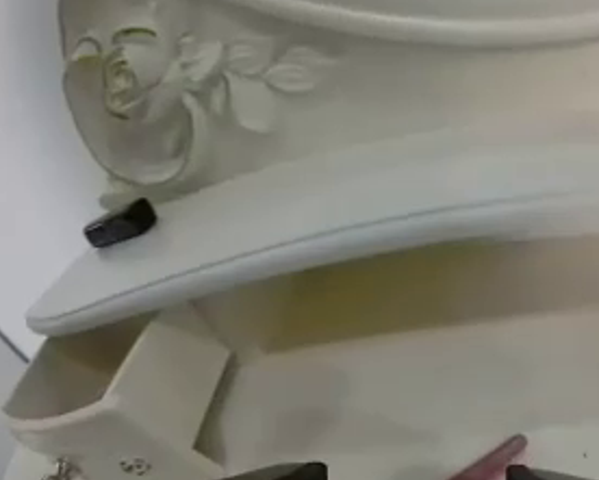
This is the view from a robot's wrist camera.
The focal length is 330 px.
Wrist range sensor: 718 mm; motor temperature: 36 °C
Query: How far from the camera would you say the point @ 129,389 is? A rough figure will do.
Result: about 137 mm
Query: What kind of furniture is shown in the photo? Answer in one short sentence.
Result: It is an off-white piece of furniture with carved decoration and an open drawer.
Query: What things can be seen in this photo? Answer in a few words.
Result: Carved flower, shelf, open drawer, small black object, pink stick-like object, dark gripper tips
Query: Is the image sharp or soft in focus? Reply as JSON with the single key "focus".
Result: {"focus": "soft"}
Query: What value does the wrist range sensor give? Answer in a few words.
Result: 718 mm
